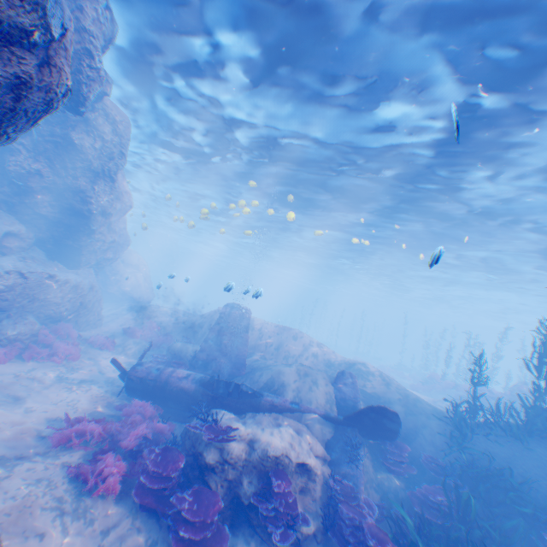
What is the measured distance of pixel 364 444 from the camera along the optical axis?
9.99 meters

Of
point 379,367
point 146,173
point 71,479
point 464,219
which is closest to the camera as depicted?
point 71,479

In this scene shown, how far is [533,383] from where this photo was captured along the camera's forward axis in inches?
411

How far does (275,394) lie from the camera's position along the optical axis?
1071 centimetres

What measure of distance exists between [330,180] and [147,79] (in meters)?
10.7

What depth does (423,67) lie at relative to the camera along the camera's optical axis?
28.0 ft

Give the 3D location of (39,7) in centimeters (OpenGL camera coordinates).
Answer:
(-337, 384, -394)

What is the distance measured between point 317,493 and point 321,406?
2.97 m

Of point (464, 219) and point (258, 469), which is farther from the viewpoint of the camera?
point (464, 219)

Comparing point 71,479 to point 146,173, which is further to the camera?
point 146,173

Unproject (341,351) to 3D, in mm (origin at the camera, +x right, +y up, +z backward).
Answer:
(11180, -12867, -45000)

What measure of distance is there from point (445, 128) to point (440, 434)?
1206cm

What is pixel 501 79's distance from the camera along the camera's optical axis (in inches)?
326

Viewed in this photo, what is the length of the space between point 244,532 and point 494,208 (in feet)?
60.6

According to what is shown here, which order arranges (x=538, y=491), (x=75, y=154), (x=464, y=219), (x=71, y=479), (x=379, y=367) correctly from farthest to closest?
(x=379, y=367) → (x=464, y=219) → (x=75, y=154) → (x=538, y=491) → (x=71, y=479)

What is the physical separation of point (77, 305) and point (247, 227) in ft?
68.6

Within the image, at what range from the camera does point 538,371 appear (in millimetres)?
10484

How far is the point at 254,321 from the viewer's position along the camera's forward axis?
60.9 feet

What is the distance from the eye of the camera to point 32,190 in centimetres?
1383

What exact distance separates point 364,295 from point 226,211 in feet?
163

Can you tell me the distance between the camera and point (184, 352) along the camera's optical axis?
15.0m

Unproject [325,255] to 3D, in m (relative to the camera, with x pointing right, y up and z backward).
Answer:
(6.94, 2.47, -36.72)

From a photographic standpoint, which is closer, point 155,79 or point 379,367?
point 155,79
